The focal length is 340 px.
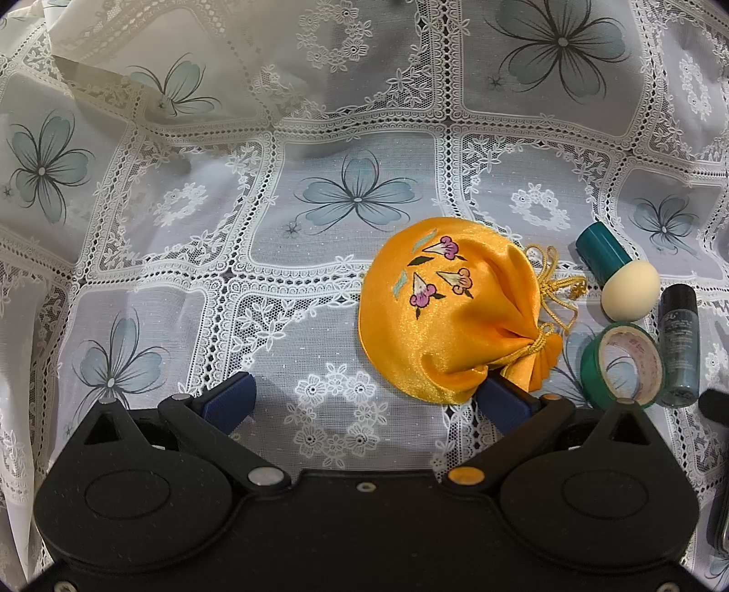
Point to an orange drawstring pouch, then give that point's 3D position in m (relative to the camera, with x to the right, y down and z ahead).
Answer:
(451,310), at (0.028, 0.004, 0.112)

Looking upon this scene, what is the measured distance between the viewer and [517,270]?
0.406 feet

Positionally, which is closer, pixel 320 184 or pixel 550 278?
pixel 550 278

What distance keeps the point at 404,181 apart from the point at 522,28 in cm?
12.2

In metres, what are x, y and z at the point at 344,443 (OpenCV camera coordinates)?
(-0.010, 0.060, 0.132)

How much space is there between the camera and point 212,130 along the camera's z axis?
0.666ft

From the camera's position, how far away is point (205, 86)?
0.541ft

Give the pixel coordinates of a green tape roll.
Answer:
(622, 364)

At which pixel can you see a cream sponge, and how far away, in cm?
(631, 292), 13.2 cm

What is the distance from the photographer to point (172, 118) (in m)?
0.182

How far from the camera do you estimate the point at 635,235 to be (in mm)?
183

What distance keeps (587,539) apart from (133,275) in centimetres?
23.0

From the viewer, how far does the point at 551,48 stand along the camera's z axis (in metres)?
0.121

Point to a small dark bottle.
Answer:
(679,346)

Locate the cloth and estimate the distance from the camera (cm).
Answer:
(356, 201), 20.0 cm

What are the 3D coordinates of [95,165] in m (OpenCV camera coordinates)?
(-0.186, -0.090, 0.163)

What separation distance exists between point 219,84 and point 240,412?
189mm

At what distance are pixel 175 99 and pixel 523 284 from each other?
0.746 feet

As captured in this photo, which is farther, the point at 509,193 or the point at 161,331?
the point at 509,193

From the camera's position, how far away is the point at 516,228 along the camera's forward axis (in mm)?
186

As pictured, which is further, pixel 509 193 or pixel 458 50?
pixel 509 193

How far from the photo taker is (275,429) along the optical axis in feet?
0.443
